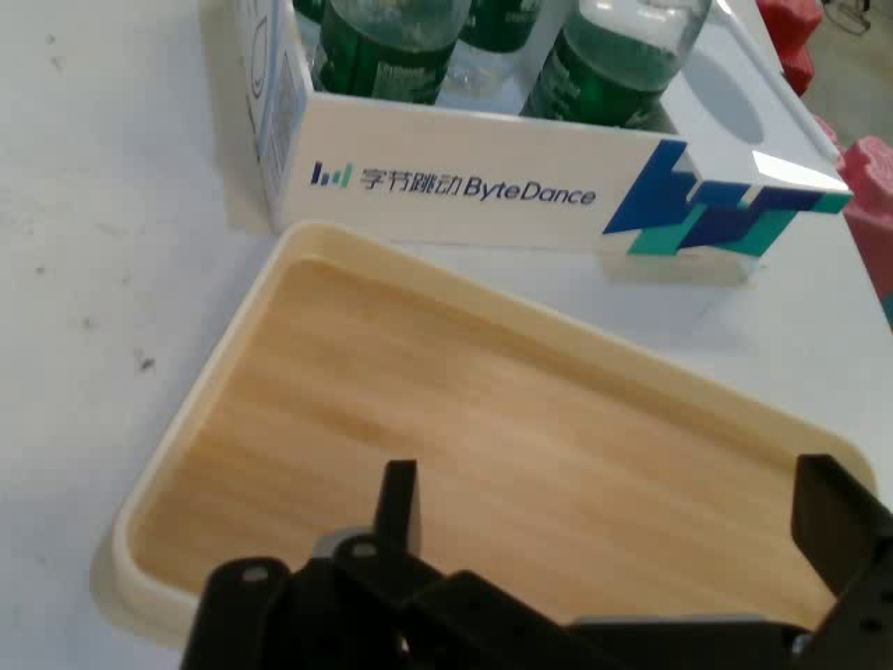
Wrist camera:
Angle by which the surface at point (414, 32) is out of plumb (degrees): 8°
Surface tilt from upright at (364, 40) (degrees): 4°
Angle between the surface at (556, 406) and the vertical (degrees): 89°
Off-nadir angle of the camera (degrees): 43°
